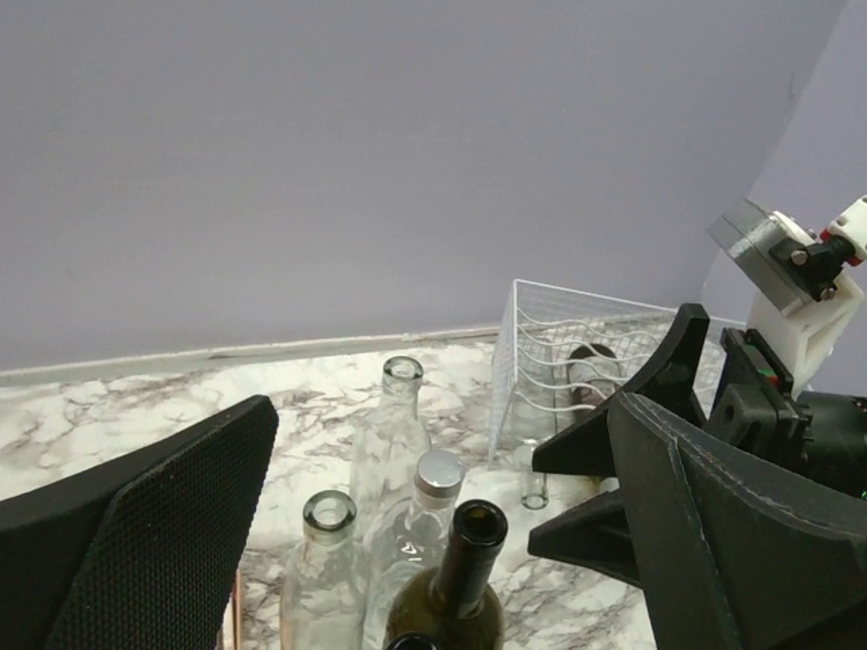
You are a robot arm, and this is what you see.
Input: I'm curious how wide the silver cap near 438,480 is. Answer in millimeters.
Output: Looks like 31 millimeters.
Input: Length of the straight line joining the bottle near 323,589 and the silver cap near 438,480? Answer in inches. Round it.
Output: My estimate is 4 inches.
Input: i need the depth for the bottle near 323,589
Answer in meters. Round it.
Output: Roughly 0.35 meters from the viewpoint.
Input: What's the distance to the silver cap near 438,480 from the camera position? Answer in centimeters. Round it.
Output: Approximately 39 centimeters.
